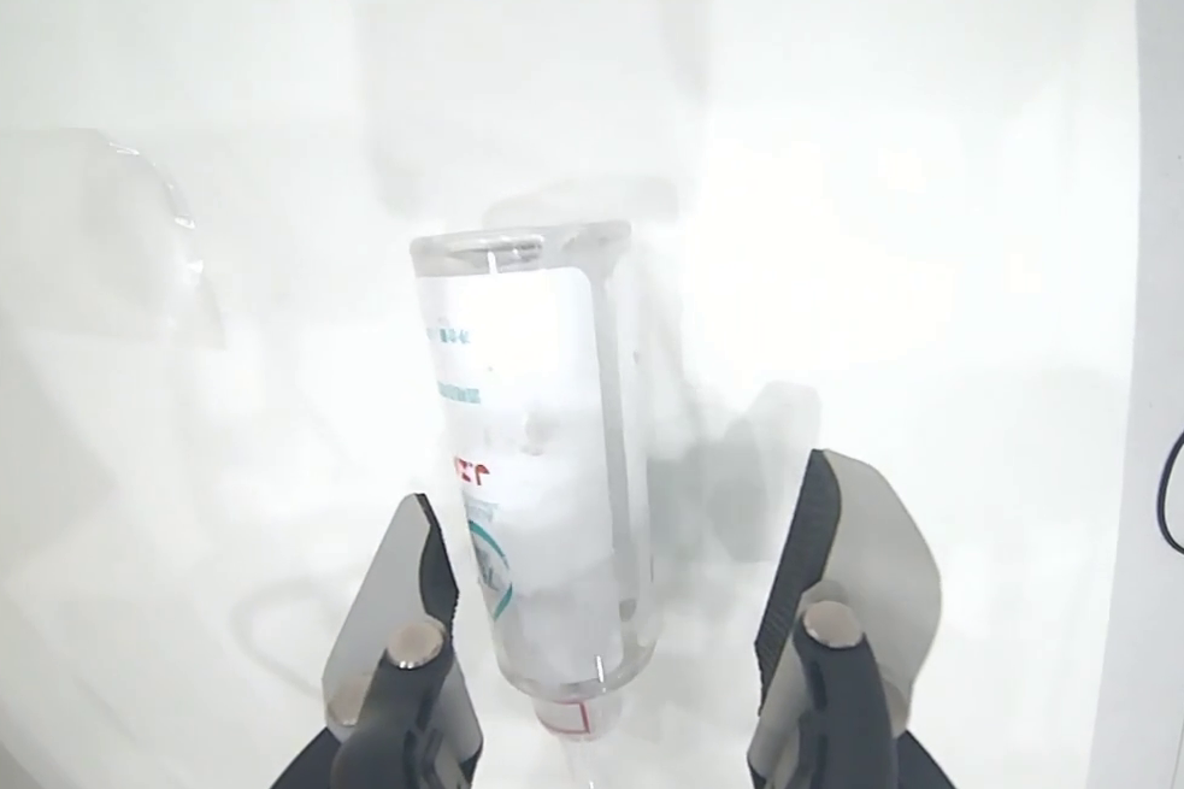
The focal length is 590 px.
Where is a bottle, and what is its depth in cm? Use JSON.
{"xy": [530, 313], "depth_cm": 9.0}
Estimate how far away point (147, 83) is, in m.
0.116
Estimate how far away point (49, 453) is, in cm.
16.1
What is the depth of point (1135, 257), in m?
0.113
